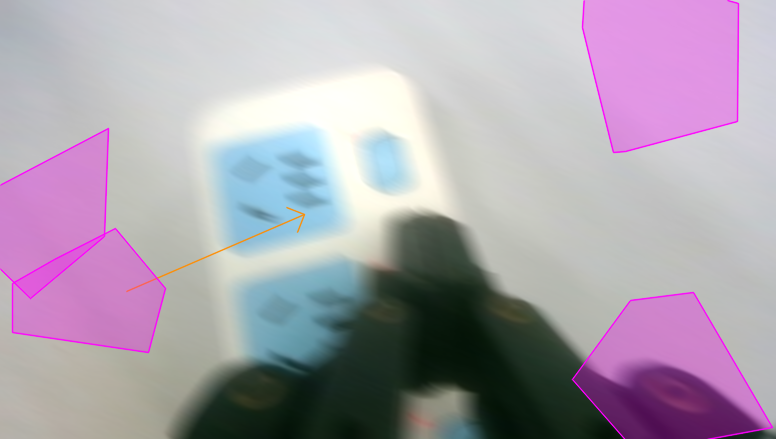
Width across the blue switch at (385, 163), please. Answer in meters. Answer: 0.012
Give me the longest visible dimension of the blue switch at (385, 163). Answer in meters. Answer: 0.018
